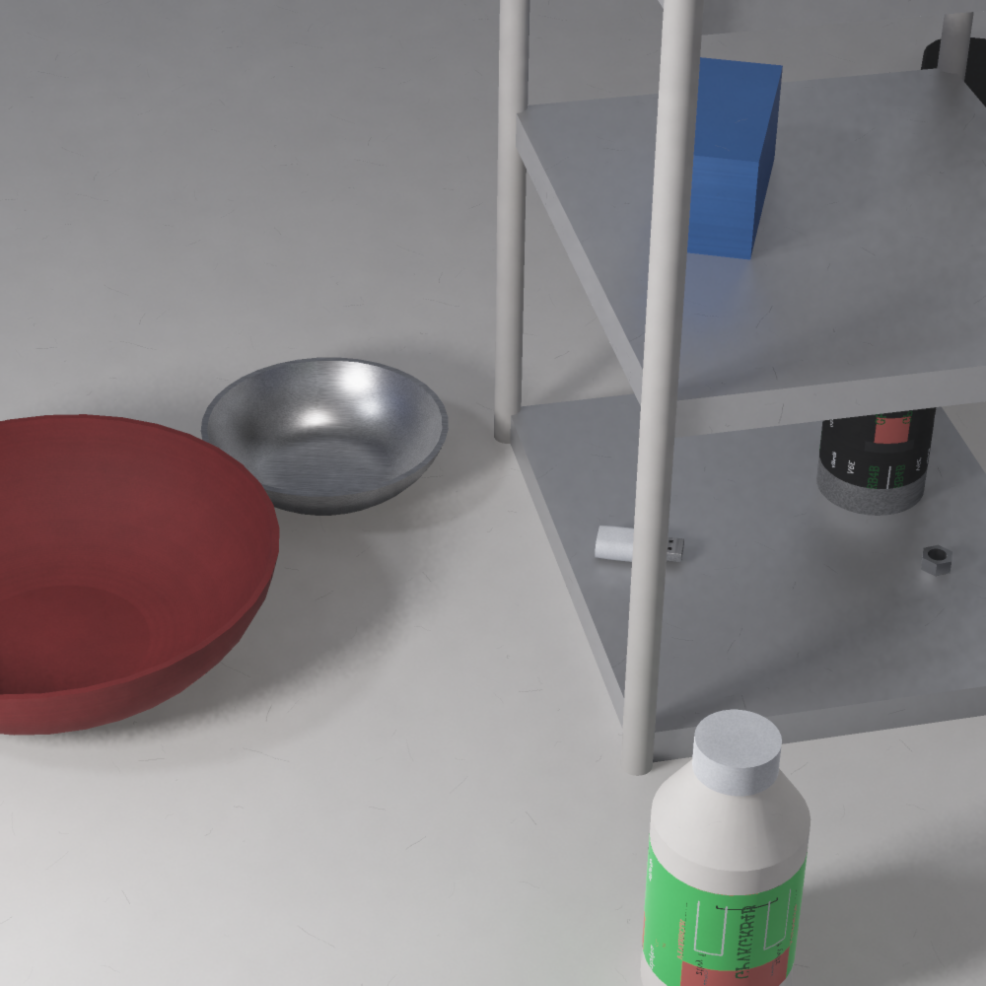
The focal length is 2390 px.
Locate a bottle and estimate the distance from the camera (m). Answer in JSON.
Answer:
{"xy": [726, 862], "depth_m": 0.822}

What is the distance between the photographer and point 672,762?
3.235 feet

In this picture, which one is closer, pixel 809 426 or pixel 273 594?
pixel 273 594

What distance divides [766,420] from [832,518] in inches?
8.34

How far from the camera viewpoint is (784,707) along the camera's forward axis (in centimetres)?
99.0

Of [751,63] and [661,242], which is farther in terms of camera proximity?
[751,63]

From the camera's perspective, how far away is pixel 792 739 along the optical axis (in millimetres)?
996

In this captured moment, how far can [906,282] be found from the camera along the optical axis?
0.95 metres

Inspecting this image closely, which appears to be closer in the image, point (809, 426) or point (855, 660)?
point (855, 660)

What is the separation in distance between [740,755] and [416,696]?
23.3cm

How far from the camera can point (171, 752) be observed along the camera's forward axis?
3.240ft

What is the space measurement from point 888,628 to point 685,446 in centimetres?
15.8

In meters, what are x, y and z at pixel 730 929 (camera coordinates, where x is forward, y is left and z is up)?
(0.838, -0.083, -0.153)

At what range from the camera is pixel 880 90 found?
108.9 centimetres

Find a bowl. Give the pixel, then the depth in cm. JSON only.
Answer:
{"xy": [328, 432], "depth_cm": 116.9}

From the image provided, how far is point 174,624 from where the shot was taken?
3.433ft

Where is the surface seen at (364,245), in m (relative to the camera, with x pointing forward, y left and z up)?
(1.326, 0.071, 0.137)

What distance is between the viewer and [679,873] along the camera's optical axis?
0.83 meters

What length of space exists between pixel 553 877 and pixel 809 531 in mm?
237
